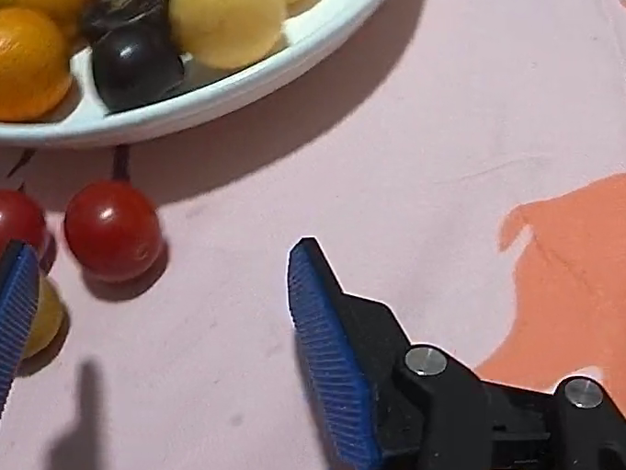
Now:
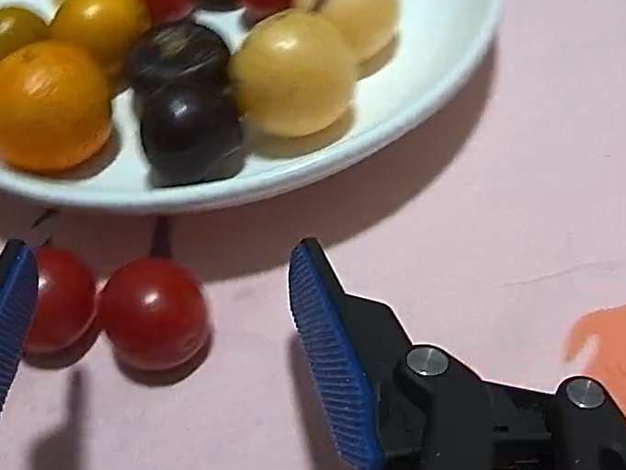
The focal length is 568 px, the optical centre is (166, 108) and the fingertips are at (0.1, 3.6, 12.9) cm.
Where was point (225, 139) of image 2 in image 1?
[168, 73]
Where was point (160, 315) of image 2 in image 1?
[115, 227]
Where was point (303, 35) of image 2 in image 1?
out of view
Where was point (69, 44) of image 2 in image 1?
[29, 9]
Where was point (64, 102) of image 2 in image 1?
[25, 56]
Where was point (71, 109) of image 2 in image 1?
[31, 62]
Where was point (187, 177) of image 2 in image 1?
[133, 106]
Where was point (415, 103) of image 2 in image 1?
[337, 28]
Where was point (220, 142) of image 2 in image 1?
[163, 76]
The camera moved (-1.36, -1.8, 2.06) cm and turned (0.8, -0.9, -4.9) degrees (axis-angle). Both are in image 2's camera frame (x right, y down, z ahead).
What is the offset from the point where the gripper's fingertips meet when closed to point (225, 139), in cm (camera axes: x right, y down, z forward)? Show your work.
Same point in image 1: (168, 73)
Lens distortion: small
Without the rotation = (168, 73) rotated by (-0.8, 0.9, 4.9) degrees = (180, 82)
Shift in y = 82 - 139 = -57 px
Pixels from centre = 82 - 108 = -26 px
Depth = (focal length × move down - pixels from centre × move ahead) / shift = (568 × (-1.8) - (-26) × 2.06) / (-57) = (-1022.4 - (-53.56)) / (-57) = -968.84 / (-57) = 17.0 cm
Right of the camera = (x - centre x) × depth / focal length = (225 - 166) × 17.0 / 568 = 1.8 cm
Down from the camera = (y - centre y) × depth / focal length = (139 - 108) × 17.0 / 568 = 0.9 cm
Offset = (right, down, depth) - fingertips = (1.8, 0.9, 17.0) - (0.1, 3.6, 12.9) = (1.7, -2.7, 4.1) cm
Would closing now pinch that exact spot? no
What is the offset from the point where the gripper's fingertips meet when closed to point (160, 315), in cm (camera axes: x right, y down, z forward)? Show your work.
Same point in image 1: (115, 227)
Lens distortion: too large to triangulate
Depth ≈ 13.5 cm
Right of the camera ≈ -0.1 cm
Down from the camera ≈ 5.1 cm
Offset = (right, down, depth) - fingertips = (-0.1, 5.1, 13.5) - (0.1, 3.6, 12.9) = (-0.2, 1.5, 0.6) cm
Would closing now pinch that exact spot? maybe
